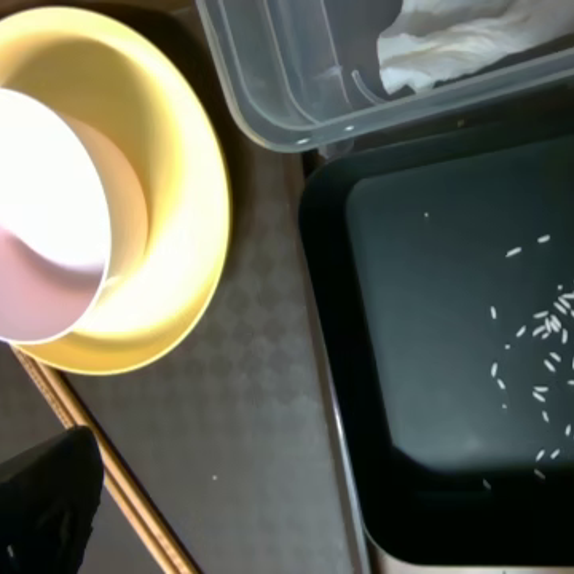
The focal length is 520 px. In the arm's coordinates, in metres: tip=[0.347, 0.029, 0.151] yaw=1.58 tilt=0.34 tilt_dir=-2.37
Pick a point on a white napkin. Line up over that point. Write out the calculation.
White napkin: at (447, 37)
Going straight down, the gripper lands at: (430, 298)
Error right in the picture ≈ 0.006 m
Error up in the picture ≈ 0.110 m
Picture right, in the arm's axes = (cos(yaw), sin(yaw)) = (cos(1.58), sin(1.58)) = (-0.009, 1.000)
Picture up, in the arm's axes = (-sin(yaw), cos(yaw)) = (-1.000, -0.009)
Move = error right × picture right + error up × picture up = 0.006 × (-0.009, 1.000) + 0.110 × (-1.000, -0.009) = (-0.110, 0.005) m
Goal = tip + move = (0.347, 0.029) + (-0.110, 0.005) = (0.237, 0.034) m
Length of the move = √((-0.110)² + 0.005²) = 0.110 m
Lined up to begin with (within 0.02 m)? 0.110 ≥ 0.02, so no
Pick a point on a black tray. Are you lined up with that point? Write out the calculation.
Black tray: at (511, 182)
Going straight down, the gripper lands at: (430, 298)
Error right in the picture ≈ 0.034 m
Error up in the picture ≈ 0.055 m
Picture right, in the arm's axes = (cos(yaw), sin(yaw)) = (cos(1.58), sin(1.58)) = (-0.009, 1.000)
Picture up, in the arm's axes = (-sin(yaw), cos(yaw)) = (-1.000, -0.009)
Move = error right × picture right + error up × picture up = 0.034 × (-0.009, 1.000) + 0.055 × (-1.000, -0.009) = (-0.055, 0.034) m
Goal = tip + move = (0.347, 0.029) + (-0.055, 0.034) = (0.292, 0.063) m
Length of the move = √((-0.055)² + 0.034²) = 0.065 m
Lined up (within 0.02 m)? 0.065 ≥ 0.02, so no
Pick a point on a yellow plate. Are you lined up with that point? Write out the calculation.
Yellow plate: at (61, 55)
Going straight down, the gripper lands at: (430, 298)
Error right in the picture ≈ -0.191 m
Error up in the picture ≈ 0.120 m
Picture right, in the arm's axes = (cos(yaw), sin(yaw)) = (cos(1.58), sin(1.58)) = (-0.009, 1.000)
Picture up, in the arm's axes = (-sin(yaw), cos(yaw)) = (-1.000, -0.009)
Move = error right × picture right + error up × picture up = -0.191 × (-0.009, 1.000) + 0.120 × (-1.000, -0.009) = (-0.118, -0.192) m
Goal = tip + move = (0.347, 0.029) + (-0.118, -0.192) = (0.229, -0.163) m
Length of the move = √((-0.118)² + (-0.192)²) = 0.225 m
Lined up (within 0.02 m)? 0.225 ≥ 0.02, so no
